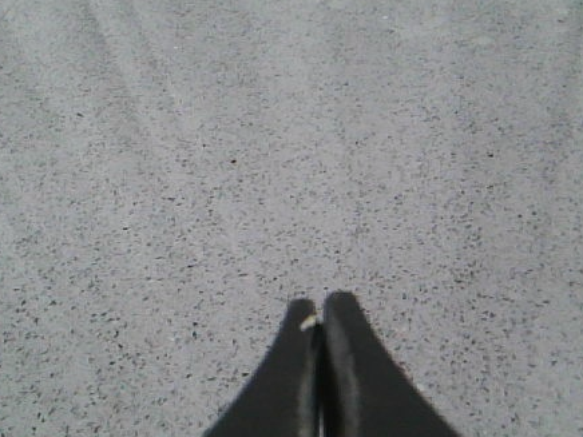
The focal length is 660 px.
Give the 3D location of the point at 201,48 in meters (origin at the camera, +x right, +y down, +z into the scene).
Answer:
(-0.068, -0.128, 0.493)

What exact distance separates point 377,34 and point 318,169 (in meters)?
0.158

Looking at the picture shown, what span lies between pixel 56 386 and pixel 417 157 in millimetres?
217

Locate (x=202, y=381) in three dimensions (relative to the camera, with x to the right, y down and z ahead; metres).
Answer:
(-0.037, 0.068, 0.285)

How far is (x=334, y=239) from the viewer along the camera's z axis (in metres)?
0.334

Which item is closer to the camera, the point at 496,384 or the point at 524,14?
the point at 496,384

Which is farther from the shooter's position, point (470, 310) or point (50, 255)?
point (50, 255)

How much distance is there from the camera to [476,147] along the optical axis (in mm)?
373

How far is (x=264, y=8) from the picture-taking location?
20.93 inches

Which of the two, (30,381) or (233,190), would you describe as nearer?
(30,381)

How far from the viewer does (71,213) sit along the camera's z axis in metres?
0.374

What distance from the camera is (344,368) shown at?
0.295 feet

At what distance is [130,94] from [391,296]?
25.2 cm

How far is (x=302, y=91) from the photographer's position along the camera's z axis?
0.435m

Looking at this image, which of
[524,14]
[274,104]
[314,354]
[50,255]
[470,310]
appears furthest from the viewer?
[524,14]

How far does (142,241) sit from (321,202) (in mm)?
96

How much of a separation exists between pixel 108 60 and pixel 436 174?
273 mm

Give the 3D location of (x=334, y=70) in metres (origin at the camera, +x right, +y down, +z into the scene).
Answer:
(0.030, -0.103, 0.449)

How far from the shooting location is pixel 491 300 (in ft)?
0.970

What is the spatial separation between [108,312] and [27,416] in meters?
0.055

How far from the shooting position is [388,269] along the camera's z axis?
31.6 centimetres

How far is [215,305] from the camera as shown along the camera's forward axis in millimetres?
313

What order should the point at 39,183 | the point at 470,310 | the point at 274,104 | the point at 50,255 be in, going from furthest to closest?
the point at 274,104 > the point at 39,183 > the point at 50,255 > the point at 470,310
